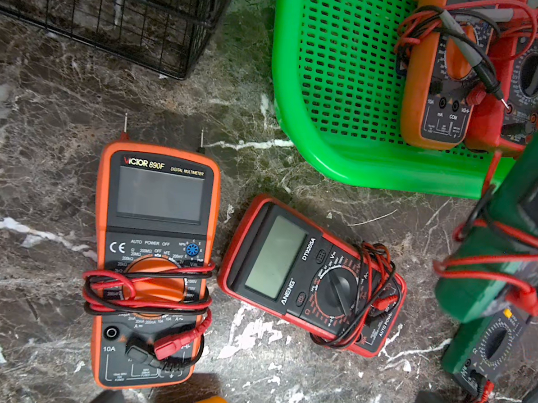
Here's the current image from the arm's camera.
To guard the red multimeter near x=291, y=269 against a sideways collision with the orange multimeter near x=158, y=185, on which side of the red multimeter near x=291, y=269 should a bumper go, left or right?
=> left
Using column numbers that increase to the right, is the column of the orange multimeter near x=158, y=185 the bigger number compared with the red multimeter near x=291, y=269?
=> no
